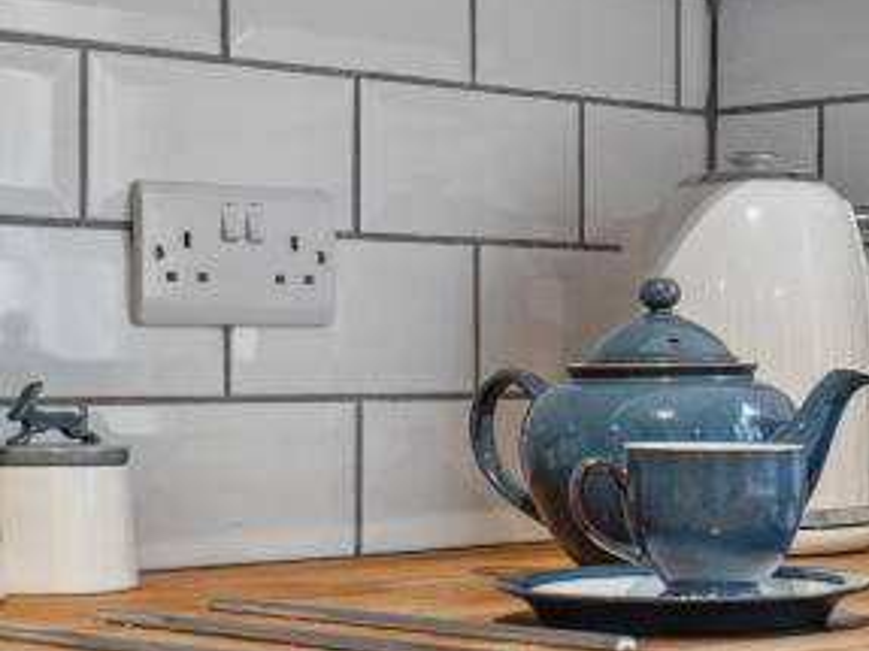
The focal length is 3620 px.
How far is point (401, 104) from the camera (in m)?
2.111
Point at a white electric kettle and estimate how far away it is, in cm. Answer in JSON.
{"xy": [797, 307], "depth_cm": 204.9}
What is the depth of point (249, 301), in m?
2.014
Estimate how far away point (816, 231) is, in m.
2.058
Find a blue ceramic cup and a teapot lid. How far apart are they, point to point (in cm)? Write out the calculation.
Blue ceramic cup: pixel (700, 510), depth: about 166.6 cm
Teapot lid: pixel (658, 343), depth: about 188.8 cm
Offset in the image plane: about 8.1 cm
Depth offset = 188.8 - 166.6 = 22.2 cm
Distance = sqrt(offset in the image plane^2 + depth offset^2) = sqrt(8.1^2 + 22.2^2) = 23.6 cm
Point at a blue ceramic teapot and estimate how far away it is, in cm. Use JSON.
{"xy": [643, 410], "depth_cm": 185.5}
